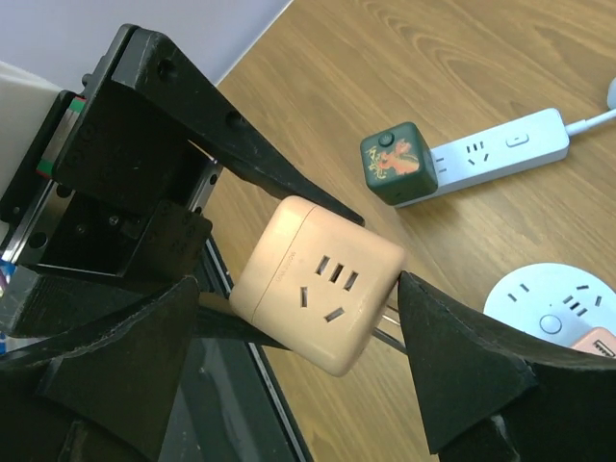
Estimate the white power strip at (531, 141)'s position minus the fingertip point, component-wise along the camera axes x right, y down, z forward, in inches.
(8.2, -4.0, 7.6)
